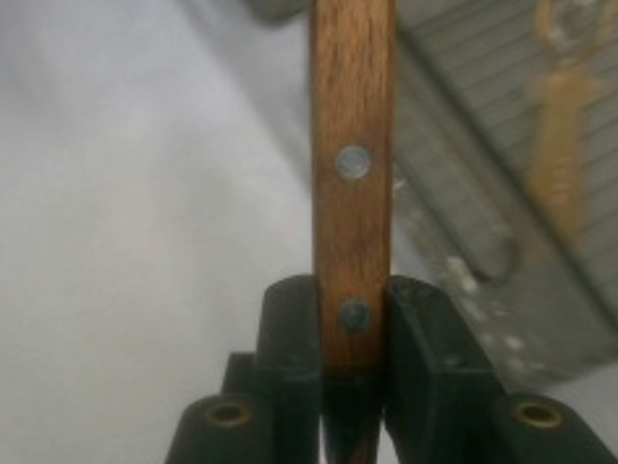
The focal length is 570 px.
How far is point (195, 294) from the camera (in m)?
0.204
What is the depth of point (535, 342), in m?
0.194
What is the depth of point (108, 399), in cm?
19.2
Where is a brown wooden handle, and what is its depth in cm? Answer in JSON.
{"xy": [341, 119], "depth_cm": 8.3}
